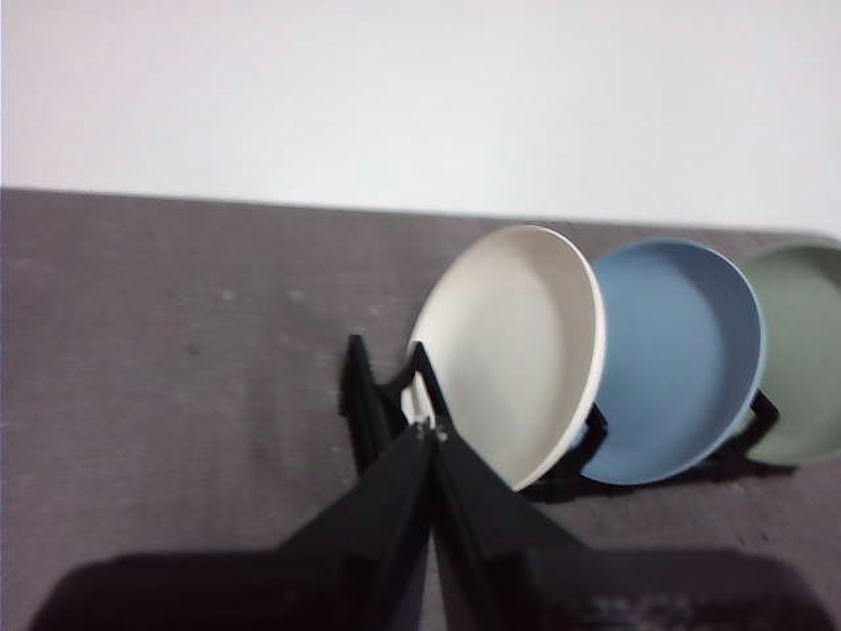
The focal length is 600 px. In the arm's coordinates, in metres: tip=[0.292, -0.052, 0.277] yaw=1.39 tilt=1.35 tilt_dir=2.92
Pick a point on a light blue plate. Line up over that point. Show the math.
Light blue plate: at (685, 364)
Where the gripper would land: below the picture
Error right in the picture ≈ 0.223 m
Error up in the picture ≈ 0.263 m
Picture right, in the arm's axes = (cos(yaw), sin(yaw)) = (cos(1.39), sin(1.39)) = (0.180, 0.984)
Picture up, in the arm's axes = (-sin(yaw), cos(yaw)) = (-0.984, 0.180)
Move = error right × picture right + error up × picture up = 0.223 × (0.180, 0.984) + 0.263 × (-0.984, 0.180) = (-0.219, 0.267) m
Goal = tip + move = (0.292, -0.052) + (-0.219, 0.267) = (0.073, 0.215) m
Distance to move = √((-0.219)² + 0.267²) = 0.345 m
Lined up already (within 0.02 m)? 0.345 ≥ 0.02, so no
